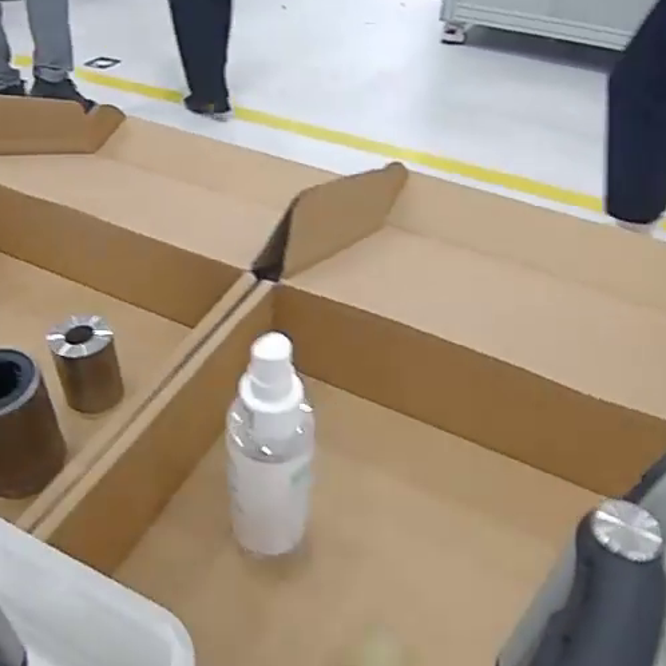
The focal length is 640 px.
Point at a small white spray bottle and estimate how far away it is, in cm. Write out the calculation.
Pixel: (270, 423)
Endpoints: (226, 445), (314, 445)
Size in pixels = 314 - 226 = 88 px
Real size ≈ 3.8 cm
Depth = focal length * real size / size in pixels = 640 * 3.8 / 88 = 27.6 cm
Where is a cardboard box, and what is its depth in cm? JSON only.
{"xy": [496, 359], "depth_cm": 35.2}
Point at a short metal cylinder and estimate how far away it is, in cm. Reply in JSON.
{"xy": [86, 349], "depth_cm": 37.4}
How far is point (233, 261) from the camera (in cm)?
41.2
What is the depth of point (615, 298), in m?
0.489
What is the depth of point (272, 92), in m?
2.198
